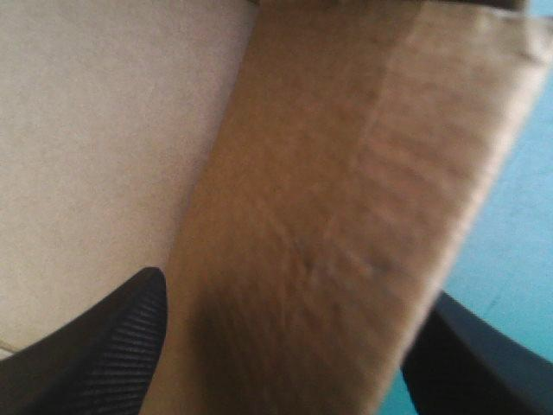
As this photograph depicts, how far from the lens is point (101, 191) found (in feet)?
0.581

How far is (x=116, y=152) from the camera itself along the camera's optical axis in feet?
0.570

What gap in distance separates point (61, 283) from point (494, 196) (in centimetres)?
18.5

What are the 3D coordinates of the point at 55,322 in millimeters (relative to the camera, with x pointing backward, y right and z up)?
(-191, -97, -60)

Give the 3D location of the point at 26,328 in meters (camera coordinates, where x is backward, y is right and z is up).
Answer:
(-0.192, -0.111, -0.063)

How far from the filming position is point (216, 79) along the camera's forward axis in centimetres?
16.7

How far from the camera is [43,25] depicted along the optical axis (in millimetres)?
165

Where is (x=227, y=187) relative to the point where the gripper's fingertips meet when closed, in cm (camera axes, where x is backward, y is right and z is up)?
(-2.0, -1.7, 3.2)

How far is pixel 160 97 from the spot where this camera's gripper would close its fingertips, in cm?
9.5

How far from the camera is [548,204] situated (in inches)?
6.80

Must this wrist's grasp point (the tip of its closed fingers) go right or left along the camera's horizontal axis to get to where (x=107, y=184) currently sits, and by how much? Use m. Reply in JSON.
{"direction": "left", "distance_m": 0.070}

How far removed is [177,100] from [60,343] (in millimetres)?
110

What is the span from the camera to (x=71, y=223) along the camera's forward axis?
7.11 inches

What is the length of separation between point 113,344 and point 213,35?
0.388ft

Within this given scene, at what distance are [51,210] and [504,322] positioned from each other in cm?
19.6

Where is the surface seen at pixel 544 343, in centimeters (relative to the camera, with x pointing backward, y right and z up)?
(-18.3, 11.5, -6.6)

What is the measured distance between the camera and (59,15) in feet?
0.537

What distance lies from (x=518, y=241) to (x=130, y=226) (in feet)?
0.524

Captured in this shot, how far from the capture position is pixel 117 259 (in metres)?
0.182

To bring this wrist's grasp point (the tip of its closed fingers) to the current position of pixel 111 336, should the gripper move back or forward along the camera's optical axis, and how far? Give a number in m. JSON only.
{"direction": "back", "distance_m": 0.036}

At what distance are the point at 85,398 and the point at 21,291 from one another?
5.45 inches

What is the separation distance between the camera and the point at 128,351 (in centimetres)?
9.5
